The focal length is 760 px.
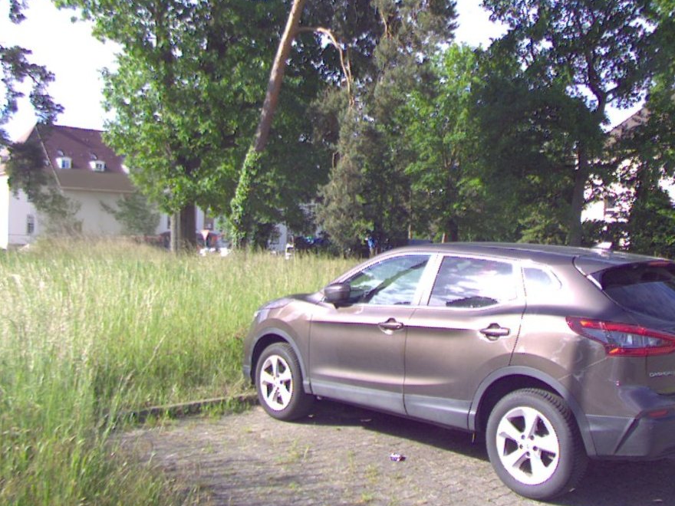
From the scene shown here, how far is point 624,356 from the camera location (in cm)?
450

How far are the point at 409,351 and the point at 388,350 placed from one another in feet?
0.78

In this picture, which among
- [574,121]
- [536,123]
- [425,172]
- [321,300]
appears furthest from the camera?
[425,172]

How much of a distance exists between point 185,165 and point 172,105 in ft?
9.11

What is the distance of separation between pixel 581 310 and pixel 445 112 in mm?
52387

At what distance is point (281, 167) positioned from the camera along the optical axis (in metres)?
30.9

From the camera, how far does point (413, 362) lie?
5.60 meters

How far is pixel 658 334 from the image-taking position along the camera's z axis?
4596mm

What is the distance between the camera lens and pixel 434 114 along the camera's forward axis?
62780mm

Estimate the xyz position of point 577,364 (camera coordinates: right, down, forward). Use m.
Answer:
(1.46, 0.65, 4.62)

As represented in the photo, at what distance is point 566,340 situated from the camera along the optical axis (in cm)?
469

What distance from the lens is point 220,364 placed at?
7.75 meters

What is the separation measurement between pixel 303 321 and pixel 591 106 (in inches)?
1299

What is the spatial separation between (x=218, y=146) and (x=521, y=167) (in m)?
14.7

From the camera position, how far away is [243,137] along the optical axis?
3188 centimetres

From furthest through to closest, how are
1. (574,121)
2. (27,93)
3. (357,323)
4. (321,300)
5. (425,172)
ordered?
(425,172) → (27,93) → (574,121) → (321,300) → (357,323)

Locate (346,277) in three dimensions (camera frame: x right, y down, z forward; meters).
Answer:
(0.07, 0.19, 6.25)

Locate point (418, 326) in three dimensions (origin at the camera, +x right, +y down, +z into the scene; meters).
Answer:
(0.60, 0.52, 5.58)

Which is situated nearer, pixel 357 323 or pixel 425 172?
pixel 357 323

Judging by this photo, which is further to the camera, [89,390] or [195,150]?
[195,150]

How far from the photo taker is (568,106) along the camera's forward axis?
3160 cm

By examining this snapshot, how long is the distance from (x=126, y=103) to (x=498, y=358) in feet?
105
